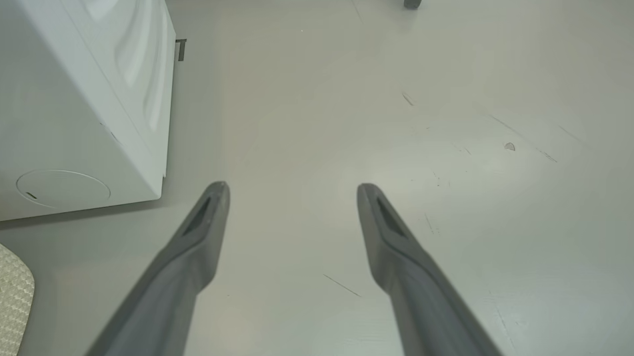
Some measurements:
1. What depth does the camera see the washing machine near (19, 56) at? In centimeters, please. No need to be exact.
23
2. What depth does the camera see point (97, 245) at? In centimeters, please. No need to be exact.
44
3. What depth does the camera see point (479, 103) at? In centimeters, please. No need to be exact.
65
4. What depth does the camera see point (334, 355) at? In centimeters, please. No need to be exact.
40
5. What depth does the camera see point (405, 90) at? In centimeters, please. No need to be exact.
66
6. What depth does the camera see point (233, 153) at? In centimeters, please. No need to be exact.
54
